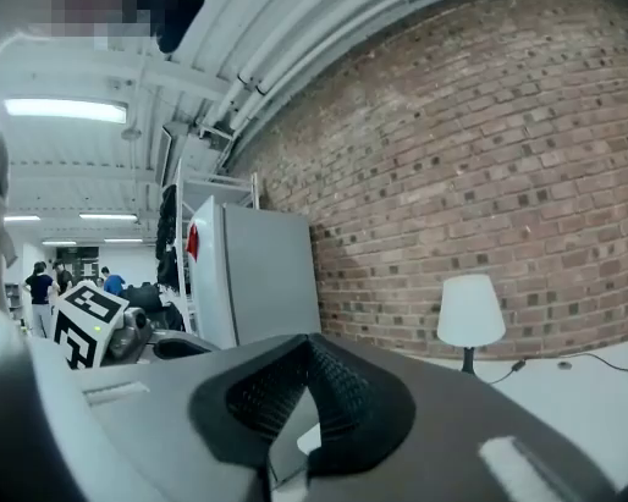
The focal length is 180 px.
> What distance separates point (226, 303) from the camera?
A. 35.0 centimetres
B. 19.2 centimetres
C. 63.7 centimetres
C. 63.7 centimetres
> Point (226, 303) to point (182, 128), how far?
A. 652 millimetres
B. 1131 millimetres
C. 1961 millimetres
C. 1961 millimetres
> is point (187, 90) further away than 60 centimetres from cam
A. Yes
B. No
A. Yes
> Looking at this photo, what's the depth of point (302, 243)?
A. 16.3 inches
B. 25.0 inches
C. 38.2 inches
C. 38.2 inches
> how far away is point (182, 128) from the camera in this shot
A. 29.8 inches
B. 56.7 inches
B. 56.7 inches
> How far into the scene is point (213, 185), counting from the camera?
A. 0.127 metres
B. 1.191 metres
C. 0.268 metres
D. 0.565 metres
B. 1.191 metres
